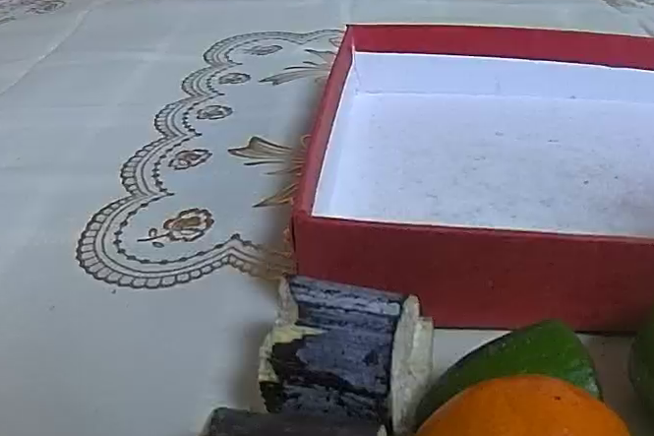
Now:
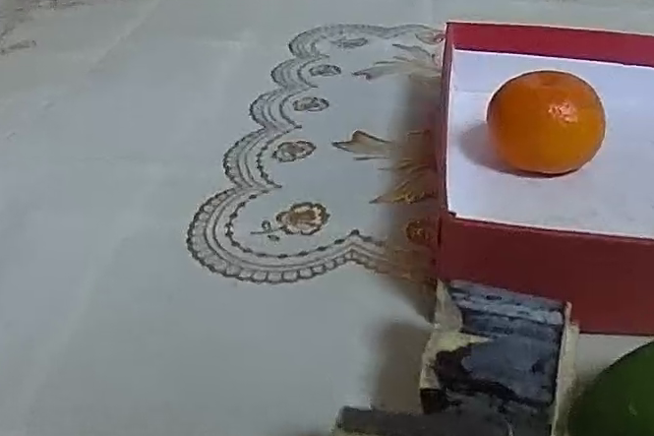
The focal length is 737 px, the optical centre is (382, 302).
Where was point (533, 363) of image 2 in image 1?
[366, 354]
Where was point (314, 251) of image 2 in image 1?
[193, 256]
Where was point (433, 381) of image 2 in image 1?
[270, 373]
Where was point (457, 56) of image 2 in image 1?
[357, 58]
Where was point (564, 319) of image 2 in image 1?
[402, 310]
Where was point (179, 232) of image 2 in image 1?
[70, 241]
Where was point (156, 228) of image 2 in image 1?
[50, 238]
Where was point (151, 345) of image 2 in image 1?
[31, 351]
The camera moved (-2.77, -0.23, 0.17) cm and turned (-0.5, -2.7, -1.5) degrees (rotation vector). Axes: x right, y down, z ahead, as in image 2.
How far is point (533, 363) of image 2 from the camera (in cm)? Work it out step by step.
Same point in image 1: (366, 354)
Lens distortion: small
With the camera's turn undone = (366, 354) rotated by (0.5, 2.7, 1.5) degrees = (399, 348)
Parallax in x = 399 − 533 = -134 px
Pixels from centre = 399 − 382 = 17 px
Depth = (focal length × move right − pixels from centre × move ahead) / parallax = (737 × (-2.77) − 17 × 0.17) / (-134) = (-2041.49 − 2.89) / (-134) = -2044.38 / (-134) = 15.3 cm
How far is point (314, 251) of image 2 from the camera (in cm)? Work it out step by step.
Same point in image 1: (193, 256)
Lens distortion: small
With the camera's turn undone = (193, 256) rotated by (0.5, 2.7, 1.5) degrees = (231, 246)
Parallax in x = 231 − 314 = -83 px
Pixels from centre = 231 − 382 = -151 px
Depth = (focal length × move right − pixels from centre × move ahead) / parallax = (737 × (-2.77) − (-151) × 0.17) / (-83) = (-2041.49 − (-25.67)) / (-83) = -2015.82 / (-83) = 24.3 cm
